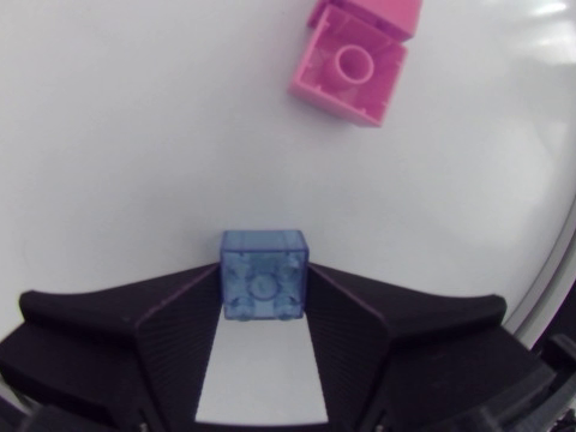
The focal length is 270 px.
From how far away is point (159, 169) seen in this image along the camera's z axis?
9.7 cm

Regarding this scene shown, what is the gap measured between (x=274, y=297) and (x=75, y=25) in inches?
5.68

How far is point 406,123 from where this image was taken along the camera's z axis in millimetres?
103

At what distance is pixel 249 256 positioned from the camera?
0.091 meters

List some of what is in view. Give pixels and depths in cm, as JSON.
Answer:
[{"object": "red brick", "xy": [354, 60], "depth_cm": 7.8}]

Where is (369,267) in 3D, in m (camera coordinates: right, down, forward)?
(0.038, 0.024, 0.121)

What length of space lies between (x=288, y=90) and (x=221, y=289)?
0.077 metres

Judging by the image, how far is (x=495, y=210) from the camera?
0.124m

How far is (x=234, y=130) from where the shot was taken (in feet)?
0.315

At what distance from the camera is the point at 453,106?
10.3 cm

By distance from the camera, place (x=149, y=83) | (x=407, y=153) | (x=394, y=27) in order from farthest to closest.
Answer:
(x=407, y=153) → (x=149, y=83) → (x=394, y=27)

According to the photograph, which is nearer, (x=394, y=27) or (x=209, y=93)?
(x=394, y=27)

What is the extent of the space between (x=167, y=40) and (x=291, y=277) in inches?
3.98

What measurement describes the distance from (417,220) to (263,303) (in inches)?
3.09

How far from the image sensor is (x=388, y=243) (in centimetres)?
11.9

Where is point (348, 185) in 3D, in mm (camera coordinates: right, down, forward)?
(25, -12, 108)

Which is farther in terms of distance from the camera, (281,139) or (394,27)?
(281,139)

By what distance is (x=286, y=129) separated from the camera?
0.098 metres
